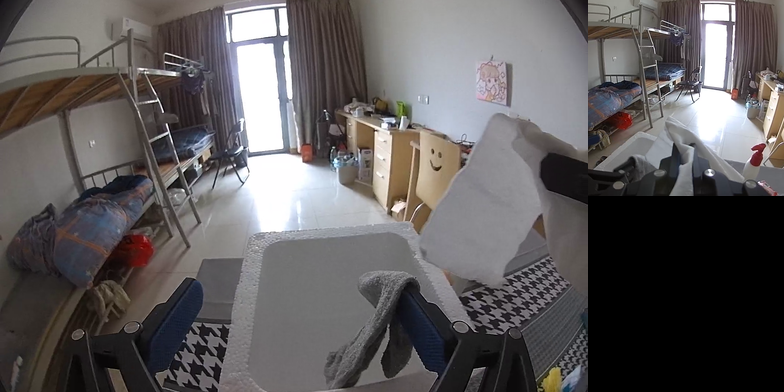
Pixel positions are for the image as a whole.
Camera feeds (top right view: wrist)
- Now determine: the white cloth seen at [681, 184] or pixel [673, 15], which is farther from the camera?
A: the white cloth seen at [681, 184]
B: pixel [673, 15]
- B
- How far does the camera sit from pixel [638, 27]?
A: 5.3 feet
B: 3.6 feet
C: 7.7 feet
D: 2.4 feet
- A
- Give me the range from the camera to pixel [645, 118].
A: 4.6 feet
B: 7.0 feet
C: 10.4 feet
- B
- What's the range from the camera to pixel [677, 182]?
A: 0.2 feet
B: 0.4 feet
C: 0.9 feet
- A
